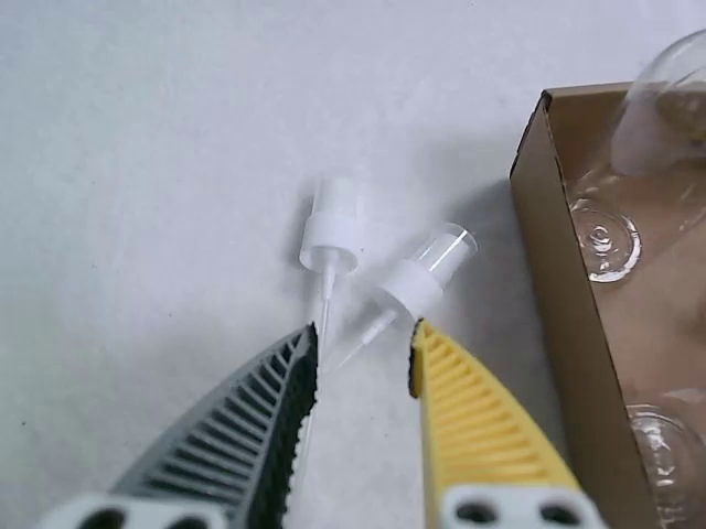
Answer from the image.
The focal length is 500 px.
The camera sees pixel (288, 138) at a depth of 248 mm.
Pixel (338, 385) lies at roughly 200 mm from the camera.
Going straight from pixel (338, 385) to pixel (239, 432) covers 110 mm.
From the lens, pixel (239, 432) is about 93 mm away.
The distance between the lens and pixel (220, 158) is 246 mm.
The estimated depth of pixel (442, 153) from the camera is 235 mm.
